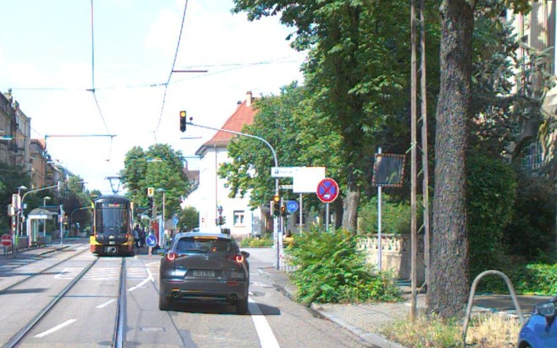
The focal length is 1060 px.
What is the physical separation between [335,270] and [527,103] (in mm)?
9729

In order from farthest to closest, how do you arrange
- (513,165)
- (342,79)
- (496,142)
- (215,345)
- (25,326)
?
(496,142), (513,165), (342,79), (25,326), (215,345)

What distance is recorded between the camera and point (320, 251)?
25136 mm

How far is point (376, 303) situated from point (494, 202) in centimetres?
471

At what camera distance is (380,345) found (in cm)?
1608

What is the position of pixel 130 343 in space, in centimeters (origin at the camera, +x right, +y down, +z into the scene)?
(-206, 226, 1461)

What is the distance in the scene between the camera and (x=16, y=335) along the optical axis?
1532cm

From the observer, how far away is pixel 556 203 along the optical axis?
32628 mm

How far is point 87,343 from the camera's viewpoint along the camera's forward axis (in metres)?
14.5

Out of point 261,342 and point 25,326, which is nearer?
point 261,342

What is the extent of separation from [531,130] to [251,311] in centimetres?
1584

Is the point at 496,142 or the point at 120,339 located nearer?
the point at 120,339

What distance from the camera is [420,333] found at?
1565cm

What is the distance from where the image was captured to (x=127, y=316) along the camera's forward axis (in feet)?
65.2

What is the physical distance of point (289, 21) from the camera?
27.9 m

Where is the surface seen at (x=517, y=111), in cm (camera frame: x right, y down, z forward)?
(741, -181, 3433)

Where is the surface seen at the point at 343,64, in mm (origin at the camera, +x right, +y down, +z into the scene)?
(1496, -2450, 25561)

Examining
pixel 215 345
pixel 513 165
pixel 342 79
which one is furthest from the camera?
pixel 513 165

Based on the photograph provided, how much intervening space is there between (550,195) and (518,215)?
170cm

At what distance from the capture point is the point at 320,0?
2558 cm

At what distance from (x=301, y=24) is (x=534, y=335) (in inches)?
714

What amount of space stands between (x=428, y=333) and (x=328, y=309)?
855 cm

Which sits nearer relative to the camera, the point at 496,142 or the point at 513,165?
the point at 513,165
